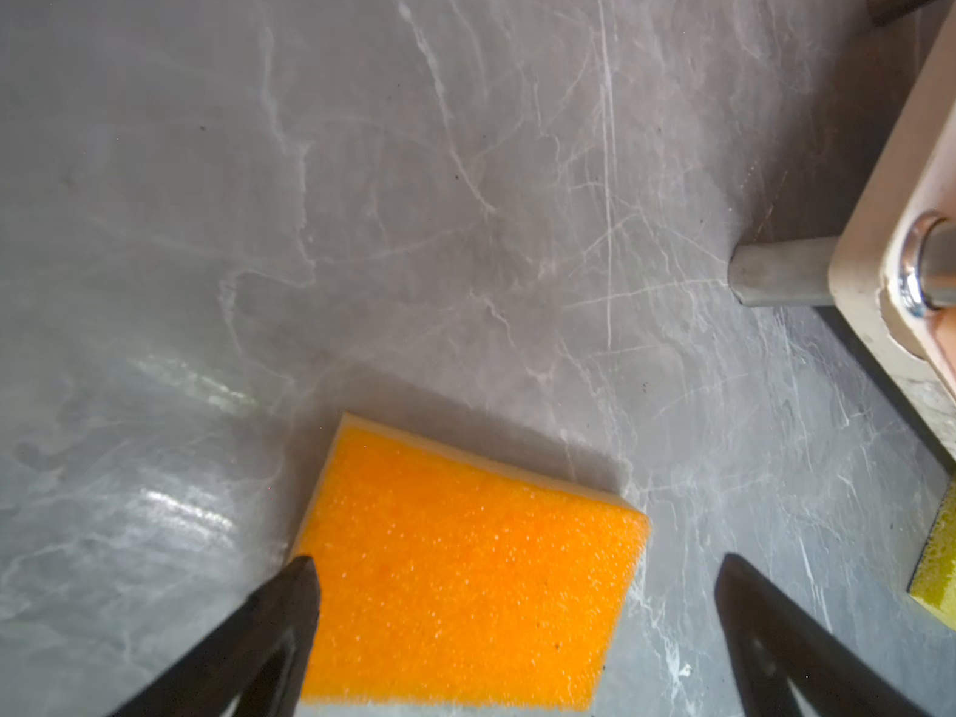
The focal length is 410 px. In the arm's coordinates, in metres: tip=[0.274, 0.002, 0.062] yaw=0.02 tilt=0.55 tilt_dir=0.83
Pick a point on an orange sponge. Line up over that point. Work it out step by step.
Orange sponge: pixel (462, 582)
Going straight down, the gripper lands at: (471, 514)
Gap right in the picture ≈ -0.002 m
Gap up in the picture ≈ -0.020 m
Picture right, in the arm's axes = (cos(yaw), sin(yaw)) = (cos(0.02), sin(0.02)) = (1.000, 0.020)
Picture up, in the arm's axes = (-sin(yaw), cos(yaw)) = (-0.020, 1.000)
Move = gap right × picture right + gap up × picture up = -0.002 × (1.000, 0.020) + (-0.020) × (-0.020, 1.000) = (-0.002, -0.020) m
Goal = tip + move = (0.274, 0.002) + (-0.002, -0.020) = (0.272, -0.018) m
Distance to move = √((-0.002)² + (-0.020)²) = 0.02010 m
Already lined up (within 0.02 m)? 0.02010 ≥ 0.02, so no
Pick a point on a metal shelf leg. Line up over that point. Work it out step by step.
Metal shelf leg: pixel (777, 279)
Going straight down, the gripper lands at: (471, 514)
Gap right in the picture ≈ 0.127 m
Gap up in the picture ≈ 0.070 m
Picture right, in the arm's axes = (cos(yaw), sin(yaw)) = (cos(0.02), sin(0.02)) = (1.000, 0.020)
Picture up, in the arm's axes = (-sin(yaw), cos(yaw)) = (-0.020, 1.000)
Move = gap right × picture right + gap up × picture up = 0.127 × (1.000, 0.020) + 0.070 × (-0.020, 1.000) = (0.126, 0.073) m
Goal = tip + move = (0.274, 0.002) + (0.126, 0.073) = (0.400, 0.075) m
Distance to move = √(0.126² + 0.073²) = 0.146 m
Already lined up (within 0.02 m)? 0.146 ≥ 0.02, so no
